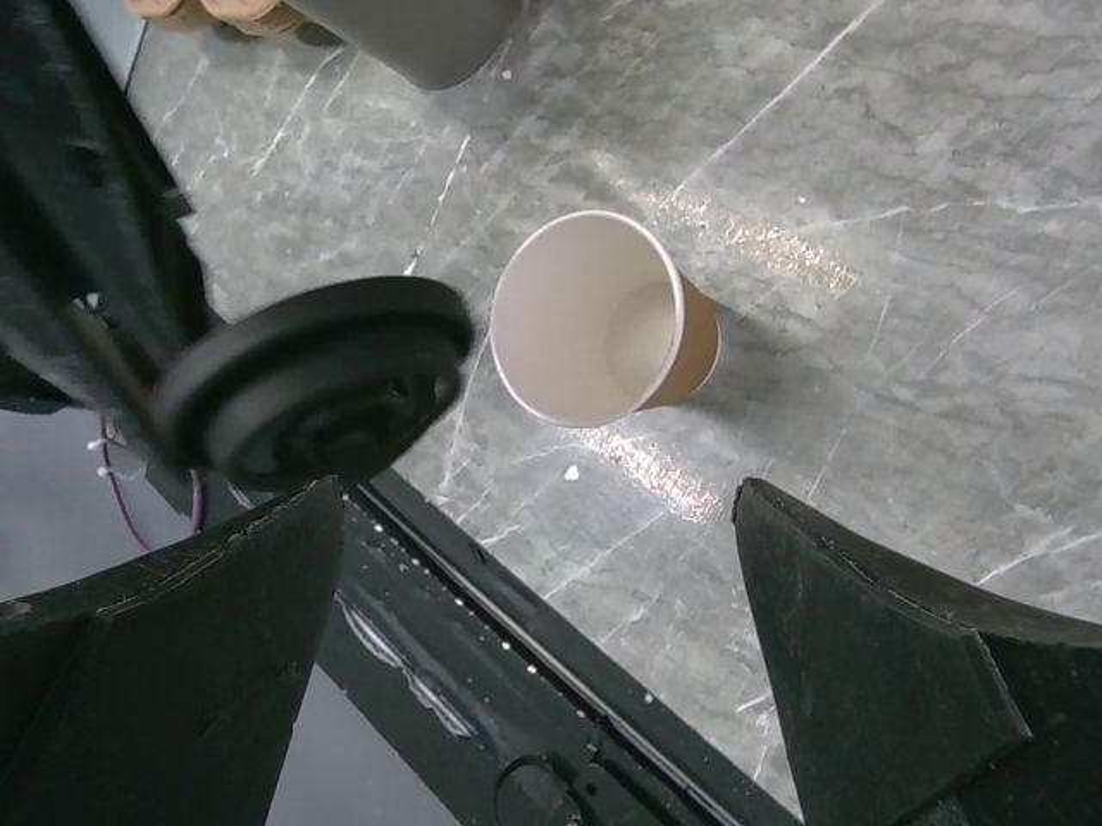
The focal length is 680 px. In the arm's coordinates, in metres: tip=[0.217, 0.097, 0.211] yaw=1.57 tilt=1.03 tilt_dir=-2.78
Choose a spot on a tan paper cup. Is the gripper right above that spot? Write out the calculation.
Tan paper cup: at (603, 334)
Going straight down, the gripper lands at: (777, 468)
Gap right in the image ≈ -0.090 m
Gap up in the image ≈ 0.071 m
Image right, in the arm's axes = (cos(yaw), sin(yaw)) = (cos(1.57), sin(1.57)) = (0.001, 1.000)
Image up, in the arm's axes = (-sin(yaw), cos(yaw)) = (-1.000, 0.001)
Move = gap right × image right + gap up × image up = -0.090 × (0.001, 1.000) + 0.071 × (-1.000, 0.001) = (-0.071, -0.090) m
New position = tip + move = (0.217, 0.097) + (-0.071, -0.090) = (0.146, 0.007) m
Distance to move = √((-0.071)² + (-0.090)²) = 0.115 m
Lined up (within 0.02 m)? 0.115 ≥ 0.02, so no
